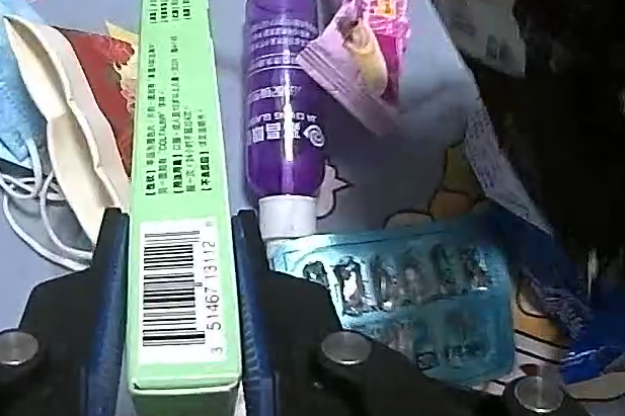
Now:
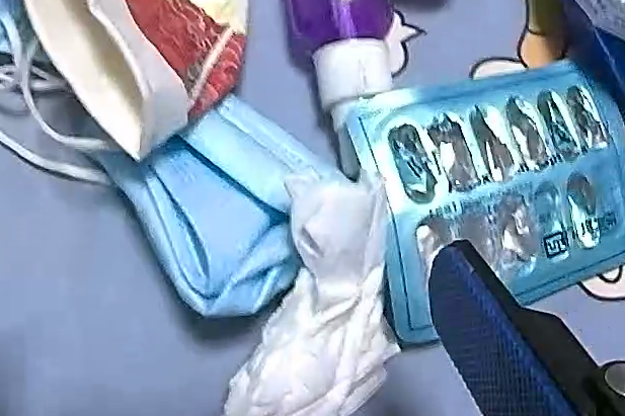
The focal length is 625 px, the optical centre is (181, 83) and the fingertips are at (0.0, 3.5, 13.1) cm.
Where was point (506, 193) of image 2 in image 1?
[390, 320]
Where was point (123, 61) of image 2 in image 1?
[113, 205]
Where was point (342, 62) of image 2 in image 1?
[277, 211]
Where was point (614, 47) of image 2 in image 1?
[503, 212]
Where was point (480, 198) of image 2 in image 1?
[366, 322]
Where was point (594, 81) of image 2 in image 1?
[486, 236]
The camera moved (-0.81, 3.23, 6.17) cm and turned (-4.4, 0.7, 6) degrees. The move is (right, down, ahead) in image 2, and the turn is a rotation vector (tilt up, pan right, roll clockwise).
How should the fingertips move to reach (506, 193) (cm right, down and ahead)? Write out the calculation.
In image 1: (390, 320)
Lens distortion: too large to triangulate
Depth by eye ≈ 15.9 cm
Right of the camera ≈ 9.3 cm
Down from the camera ≈ 3.2 cm
From the fingertips = (right, down, depth) - fingertips = (9.3, 3.2, 15.9) - (0.0, 3.5, 13.1) = (9.3, -0.3, 2.8) cm
Between the fingers? no
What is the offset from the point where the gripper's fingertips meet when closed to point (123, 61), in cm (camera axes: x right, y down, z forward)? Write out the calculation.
In image 1: (113, 205)
Lens distortion: small
With the camera's turn undone = (113, 205) rotated by (4.4, -0.7, -6) degrees = (117, 163)
Disparity in y = 163 - 61 = 102 px
Pixels from centre = 163 - 83 = 80 px
Depth = (focal length × move down - pixels from centre × move ahead) / disparity = (625 × 3.23 - 80 × 6.17) / 102 = (2018.75 - 493.6) / 102 = 1525.15 / 102 = 15.0 cm
Right of the camera = (x - centre x) × depth / focal length = (123 - 181) × 15.0 / 625 = -1.4 cm
Down from the camera = (y - centre y) × depth / focal length = (61 - 83) × 15.0 / 625 = -0.5 cm
From the fingertips = (right, down, depth) - fingertips = (-1.4, -0.5, 15.0) - (0.0, 3.5, 13.1) = (-1.4, -4.0, 1.9) cm
Between the fingers? no
